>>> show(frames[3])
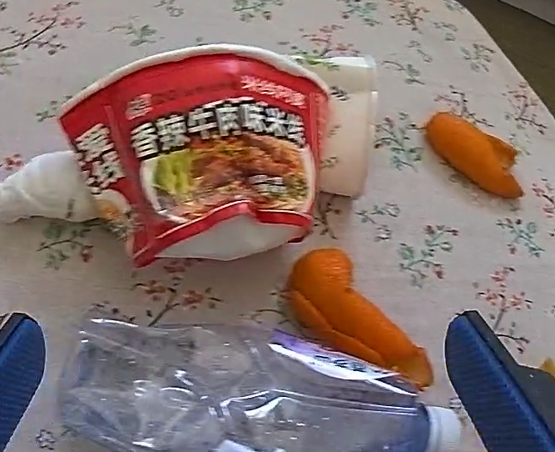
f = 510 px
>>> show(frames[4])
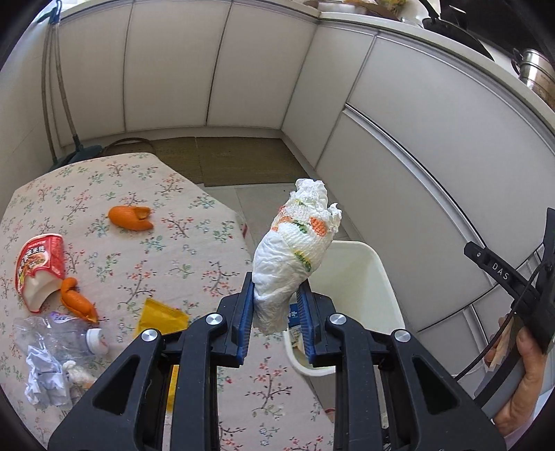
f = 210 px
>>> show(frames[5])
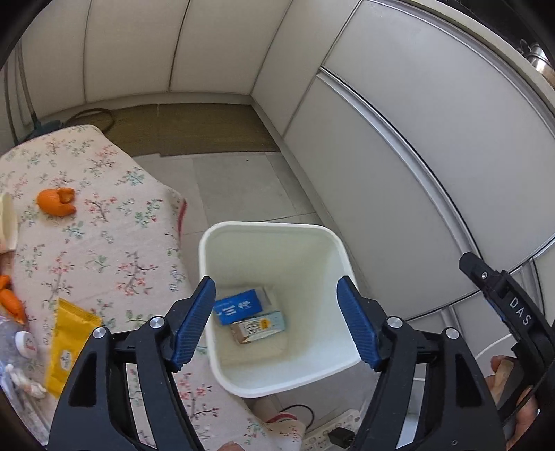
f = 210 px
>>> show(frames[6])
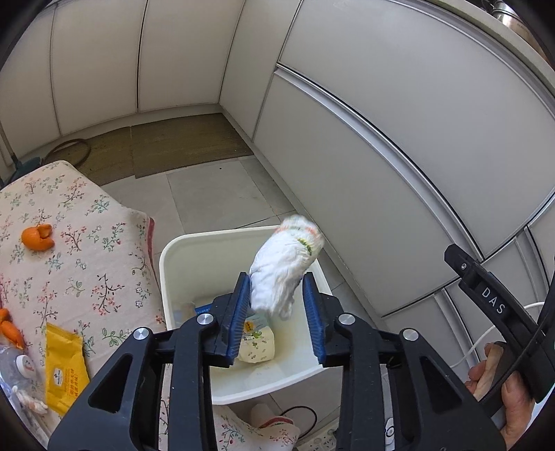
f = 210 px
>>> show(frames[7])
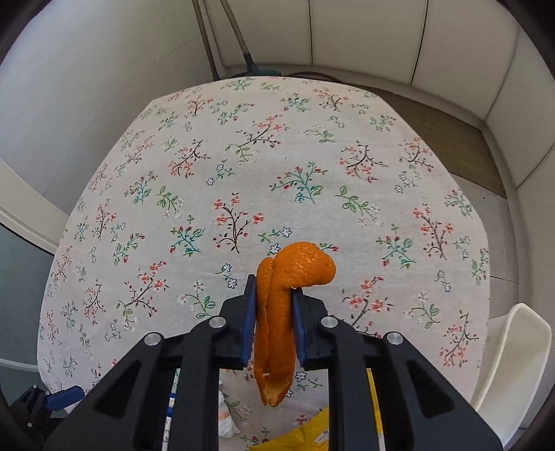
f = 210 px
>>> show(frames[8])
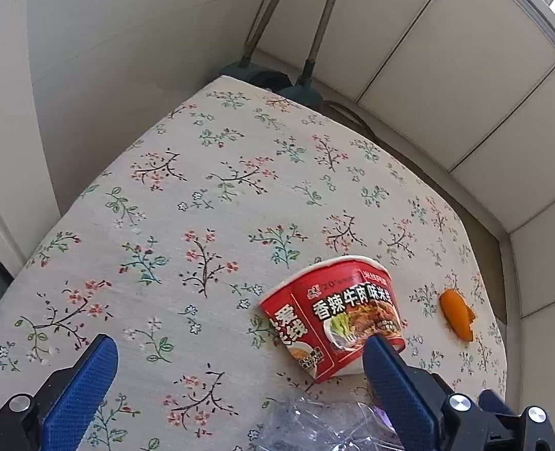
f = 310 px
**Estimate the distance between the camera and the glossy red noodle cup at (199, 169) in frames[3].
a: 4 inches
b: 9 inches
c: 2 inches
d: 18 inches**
b

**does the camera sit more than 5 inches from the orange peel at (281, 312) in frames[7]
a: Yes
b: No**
b

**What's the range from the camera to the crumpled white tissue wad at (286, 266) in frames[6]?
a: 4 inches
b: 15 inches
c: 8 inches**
a

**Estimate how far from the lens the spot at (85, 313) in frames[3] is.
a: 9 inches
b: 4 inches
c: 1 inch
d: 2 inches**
a

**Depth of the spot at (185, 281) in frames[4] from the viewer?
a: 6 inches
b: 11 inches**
b

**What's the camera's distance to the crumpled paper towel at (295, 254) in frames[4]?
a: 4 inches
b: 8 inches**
a

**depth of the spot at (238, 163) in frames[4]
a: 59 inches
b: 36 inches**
b

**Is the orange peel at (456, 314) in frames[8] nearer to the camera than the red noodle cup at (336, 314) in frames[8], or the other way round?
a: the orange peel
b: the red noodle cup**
b

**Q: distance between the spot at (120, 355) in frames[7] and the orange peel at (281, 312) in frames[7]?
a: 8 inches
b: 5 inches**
a

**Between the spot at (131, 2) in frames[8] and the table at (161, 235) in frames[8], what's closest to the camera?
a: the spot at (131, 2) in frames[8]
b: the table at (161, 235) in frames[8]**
b

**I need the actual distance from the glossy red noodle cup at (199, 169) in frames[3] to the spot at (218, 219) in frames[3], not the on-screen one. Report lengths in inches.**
1 inch.

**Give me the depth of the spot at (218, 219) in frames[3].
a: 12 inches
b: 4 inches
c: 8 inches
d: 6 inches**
c

